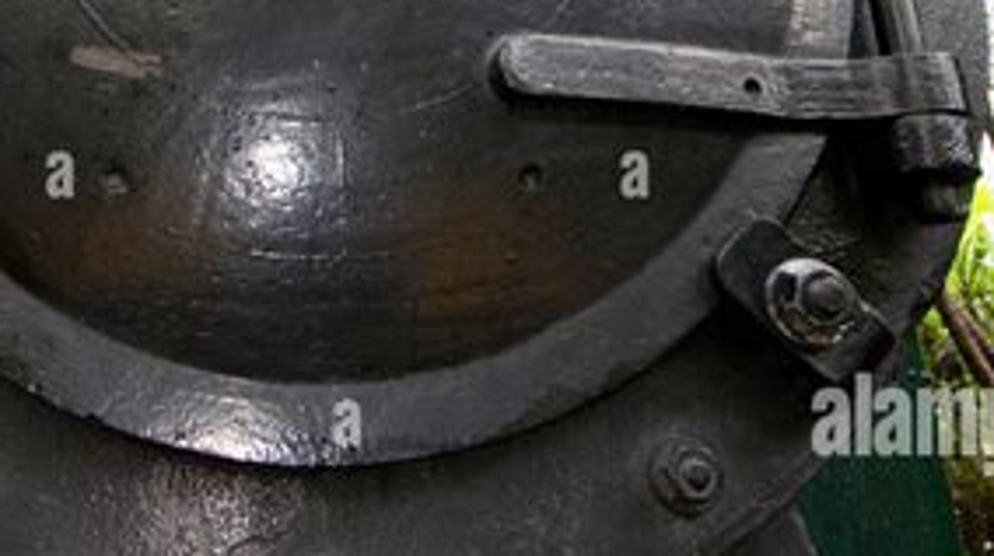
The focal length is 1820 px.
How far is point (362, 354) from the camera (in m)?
1.28
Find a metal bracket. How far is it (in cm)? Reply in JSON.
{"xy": [729, 78], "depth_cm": 131.3}
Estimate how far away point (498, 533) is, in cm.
127.8
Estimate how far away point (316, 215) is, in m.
1.28
